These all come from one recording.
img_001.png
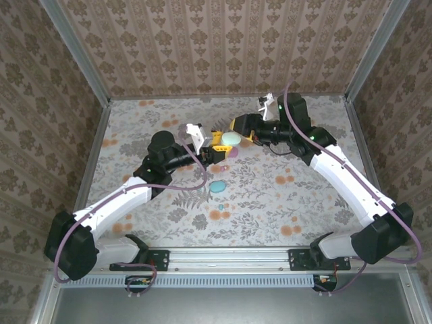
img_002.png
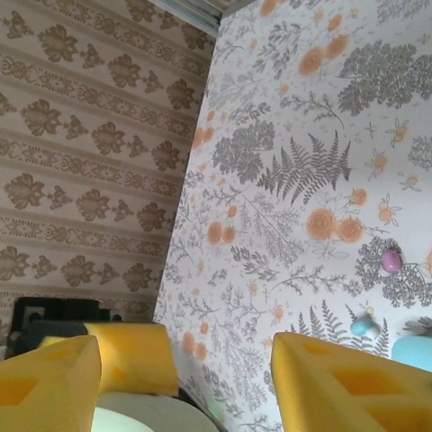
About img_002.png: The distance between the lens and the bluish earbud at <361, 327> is 365 mm.
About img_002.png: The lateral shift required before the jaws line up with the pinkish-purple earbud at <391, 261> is 209 mm right.
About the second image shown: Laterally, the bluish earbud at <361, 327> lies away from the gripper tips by 188 mm right.
